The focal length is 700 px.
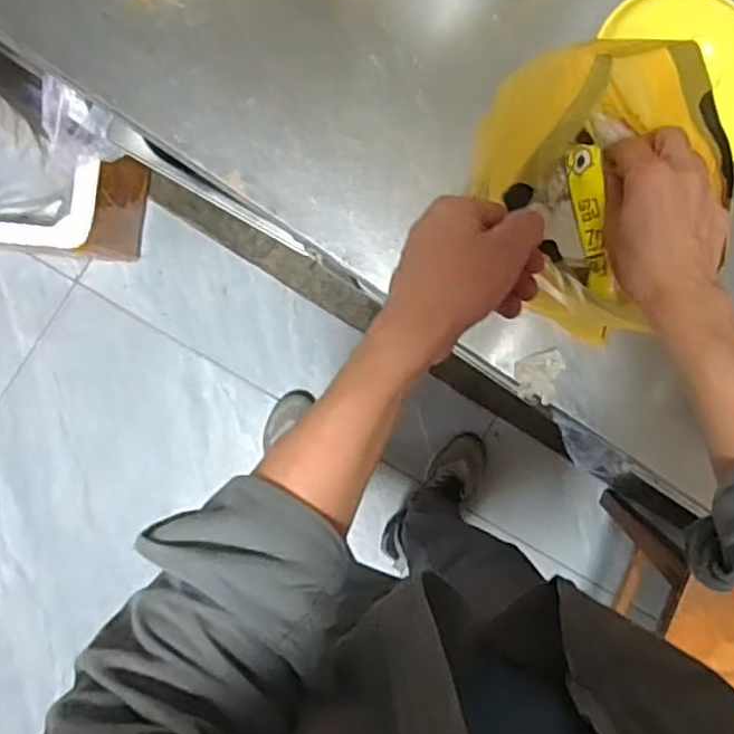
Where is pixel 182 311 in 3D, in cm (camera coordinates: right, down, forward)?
(-33.6, -10.8, 138.9)

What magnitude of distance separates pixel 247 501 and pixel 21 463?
3.934ft

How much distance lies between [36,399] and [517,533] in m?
0.938

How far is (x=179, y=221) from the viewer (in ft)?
4.548

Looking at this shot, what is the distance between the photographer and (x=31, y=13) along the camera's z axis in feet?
2.076

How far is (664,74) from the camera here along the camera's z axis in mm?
470

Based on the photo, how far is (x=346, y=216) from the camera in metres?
0.624

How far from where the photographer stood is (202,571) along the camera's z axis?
0.337 m

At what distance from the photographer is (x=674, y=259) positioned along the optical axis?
16.18 inches

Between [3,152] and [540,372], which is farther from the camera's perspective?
[3,152]

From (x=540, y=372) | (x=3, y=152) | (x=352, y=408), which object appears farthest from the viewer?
(x=3, y=152)

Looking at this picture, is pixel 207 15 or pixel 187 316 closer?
pixel 207 15

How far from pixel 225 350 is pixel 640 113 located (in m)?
1.011

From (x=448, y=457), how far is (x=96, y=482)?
2.129 ft

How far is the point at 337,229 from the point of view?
0.625m

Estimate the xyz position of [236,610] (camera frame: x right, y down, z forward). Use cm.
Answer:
(-5.6, 10.9, 33.3)

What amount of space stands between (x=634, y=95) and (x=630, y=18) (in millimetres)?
149

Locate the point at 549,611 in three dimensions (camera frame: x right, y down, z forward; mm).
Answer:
(105, 139, 393)

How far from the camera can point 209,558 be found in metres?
0.340

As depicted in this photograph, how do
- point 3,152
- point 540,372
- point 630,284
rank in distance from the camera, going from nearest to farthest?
point 630,284 < point 540,372 < point 3,152

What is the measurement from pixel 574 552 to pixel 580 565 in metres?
0.028

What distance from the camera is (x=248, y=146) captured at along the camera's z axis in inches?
24.55

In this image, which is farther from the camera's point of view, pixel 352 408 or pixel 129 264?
pixel 129 264
